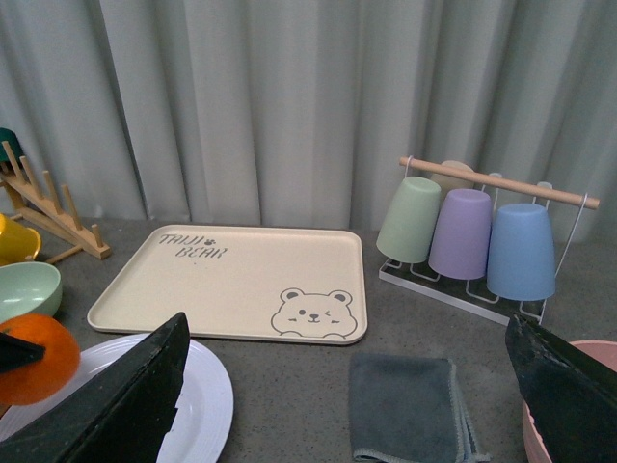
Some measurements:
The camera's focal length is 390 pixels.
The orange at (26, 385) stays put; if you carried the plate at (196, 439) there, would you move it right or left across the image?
Left.
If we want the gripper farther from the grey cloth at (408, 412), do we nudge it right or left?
Left.
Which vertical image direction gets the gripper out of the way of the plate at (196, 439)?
Up.
